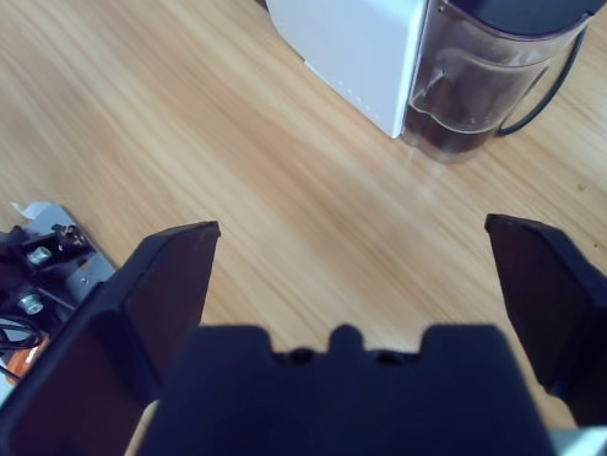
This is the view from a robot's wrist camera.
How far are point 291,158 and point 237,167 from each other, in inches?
2.1 in
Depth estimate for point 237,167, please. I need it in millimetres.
367 mm
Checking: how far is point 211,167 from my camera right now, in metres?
0.371 m
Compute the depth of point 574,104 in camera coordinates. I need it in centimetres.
32.7 cm
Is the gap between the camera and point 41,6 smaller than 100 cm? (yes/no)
yes
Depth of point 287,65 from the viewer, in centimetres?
38.4 cm
